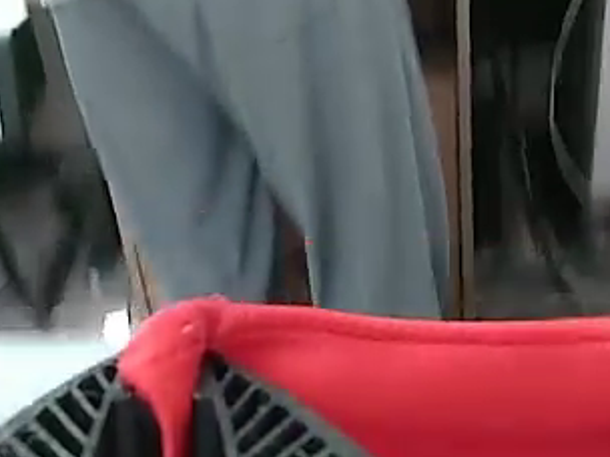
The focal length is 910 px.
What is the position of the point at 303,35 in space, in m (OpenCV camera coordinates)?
(-0.001, -0.181, 0.856)

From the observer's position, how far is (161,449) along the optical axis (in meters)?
0.121

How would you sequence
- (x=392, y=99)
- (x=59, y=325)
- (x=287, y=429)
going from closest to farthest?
(x=287, y=429), (x=392, y=99), (x=59, y=325)

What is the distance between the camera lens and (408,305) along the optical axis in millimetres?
1030

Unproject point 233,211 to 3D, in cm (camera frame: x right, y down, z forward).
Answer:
(-7.9, -1.9, 101.7)

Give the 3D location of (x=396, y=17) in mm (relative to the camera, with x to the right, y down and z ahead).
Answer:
(86, -202, 881)

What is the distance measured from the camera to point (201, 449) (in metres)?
0.120

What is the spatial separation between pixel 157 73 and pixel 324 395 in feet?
2.663

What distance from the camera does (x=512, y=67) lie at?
5.767 ft

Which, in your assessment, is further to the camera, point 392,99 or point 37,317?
point 37,317

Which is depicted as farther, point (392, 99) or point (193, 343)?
point (392, 99)

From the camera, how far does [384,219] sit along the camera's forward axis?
0.958 metres

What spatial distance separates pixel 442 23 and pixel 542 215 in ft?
2.542

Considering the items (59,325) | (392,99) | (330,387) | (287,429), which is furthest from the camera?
(59,325)

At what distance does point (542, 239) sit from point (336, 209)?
1087 mm

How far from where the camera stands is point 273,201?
39.93 inches

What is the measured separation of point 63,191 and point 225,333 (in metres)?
2.190

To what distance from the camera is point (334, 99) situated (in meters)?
0.889

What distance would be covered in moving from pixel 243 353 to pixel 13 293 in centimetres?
200.1

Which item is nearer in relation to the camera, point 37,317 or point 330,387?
point 330,387

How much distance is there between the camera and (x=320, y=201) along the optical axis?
950 millimetres

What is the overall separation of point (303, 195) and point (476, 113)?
3.060 feet

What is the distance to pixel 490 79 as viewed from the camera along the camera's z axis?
69.59 inches
